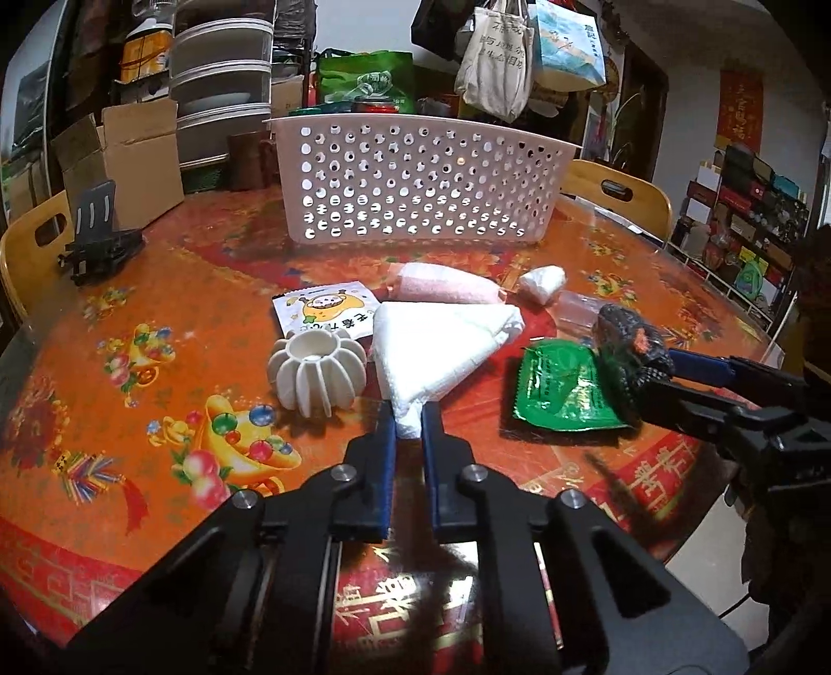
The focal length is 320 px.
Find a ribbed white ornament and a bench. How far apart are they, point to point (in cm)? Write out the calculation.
Ribbed white ornament: at (313, 377), depth ~ 11.9 cm
Bench: at (156, 291), depth ~ 21.2 cm
Difference in the image plane ~ 18.5 cm
Depth difference = 21.2 - 11.9 = 9.3 cm
Total distance = sqrt(difference in the image plane**2 + depth difference**2) = sqrt(18.5**2 + 9.3**2) = 20.7 cm
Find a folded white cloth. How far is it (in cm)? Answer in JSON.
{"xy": [442, 343], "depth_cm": 13.1}
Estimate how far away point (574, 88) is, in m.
0.77
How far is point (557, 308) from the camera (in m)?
0.23
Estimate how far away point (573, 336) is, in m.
0.20
